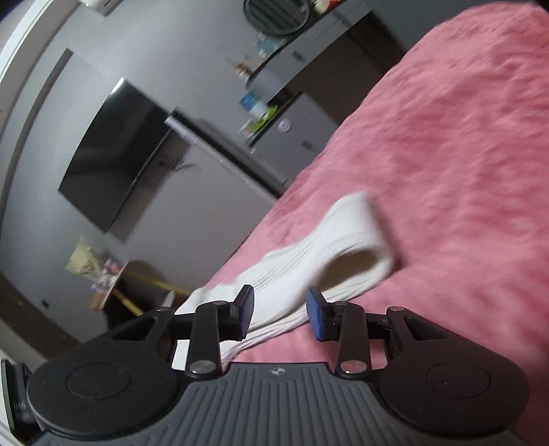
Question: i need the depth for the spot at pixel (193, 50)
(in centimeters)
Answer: 124.0 centimeters

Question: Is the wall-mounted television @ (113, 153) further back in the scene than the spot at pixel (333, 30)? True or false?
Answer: True

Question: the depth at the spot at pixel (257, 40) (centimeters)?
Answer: 122.0 centimeters

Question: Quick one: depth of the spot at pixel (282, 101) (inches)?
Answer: 48.8 inches

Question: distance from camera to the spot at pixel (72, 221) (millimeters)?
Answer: 1547 millimeters

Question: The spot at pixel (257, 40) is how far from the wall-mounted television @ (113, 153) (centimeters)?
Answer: 117.0 centimeters

